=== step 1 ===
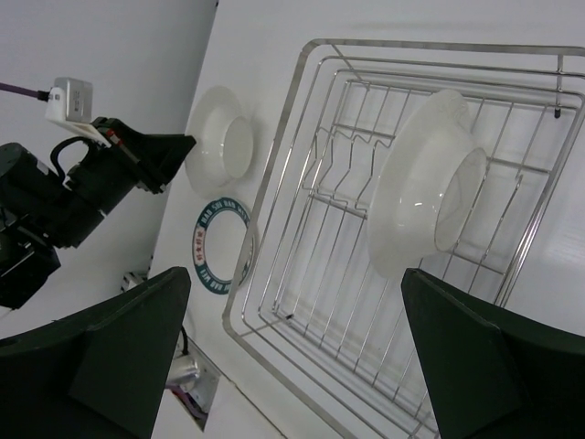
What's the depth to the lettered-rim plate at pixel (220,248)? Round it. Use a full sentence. The distance between the camera and the lettered-rim plate at pixel (220,248) comes out to 68 cm.
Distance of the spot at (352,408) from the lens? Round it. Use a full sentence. The photo places the spot at (352,408) at a depth of 48 cm.
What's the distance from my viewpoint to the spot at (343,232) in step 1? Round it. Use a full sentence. The distance from the camera to the spot at (343,232) in step 1 is 51 cm.
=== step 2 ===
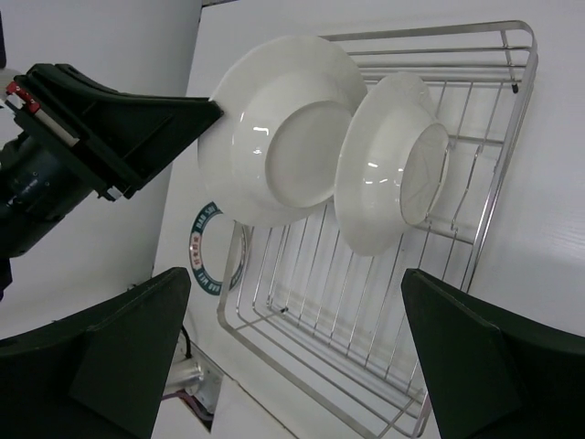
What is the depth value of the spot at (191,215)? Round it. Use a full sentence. The estimated depth of the spot at (191,215) from the camera is 77 cm.
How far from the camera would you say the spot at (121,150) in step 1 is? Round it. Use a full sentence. The distance from the camera to the spot at (121,150) in step 1 is 41 cm.
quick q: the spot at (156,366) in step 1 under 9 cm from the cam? no
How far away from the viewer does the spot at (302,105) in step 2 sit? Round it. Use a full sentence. The distance between the lens and the spot at (302,105) in step 2 is 28 cm.
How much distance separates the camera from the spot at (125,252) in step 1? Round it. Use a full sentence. Relative to the camera, the spot at (125,252) in step 1 sits at a depth of 93 cm.
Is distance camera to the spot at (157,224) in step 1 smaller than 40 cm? no
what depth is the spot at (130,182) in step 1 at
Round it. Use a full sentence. The distance between the lens and the spot at (130,182) in step 1 is 43 cm.
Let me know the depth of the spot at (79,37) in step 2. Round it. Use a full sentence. The camera is separated from the spot at (79,37) in step 2 by 73 cm.
